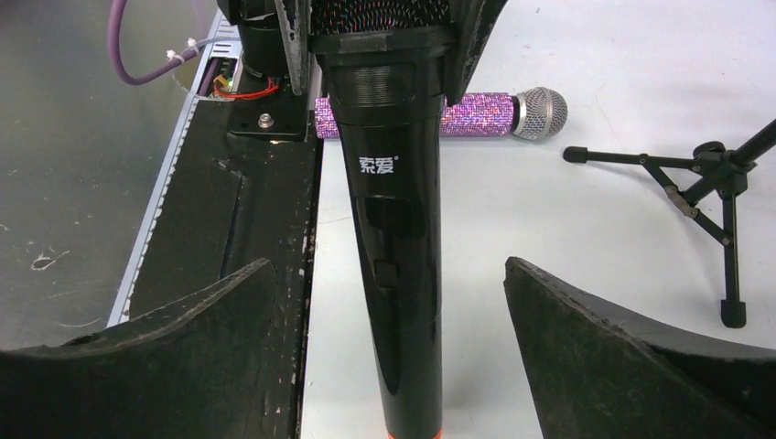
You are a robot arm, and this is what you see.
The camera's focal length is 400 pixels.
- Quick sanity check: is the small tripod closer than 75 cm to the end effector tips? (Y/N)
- Y
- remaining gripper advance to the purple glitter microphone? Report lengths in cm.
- About 22.7 cm
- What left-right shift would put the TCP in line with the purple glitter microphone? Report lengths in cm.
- Right: 9.4 cm
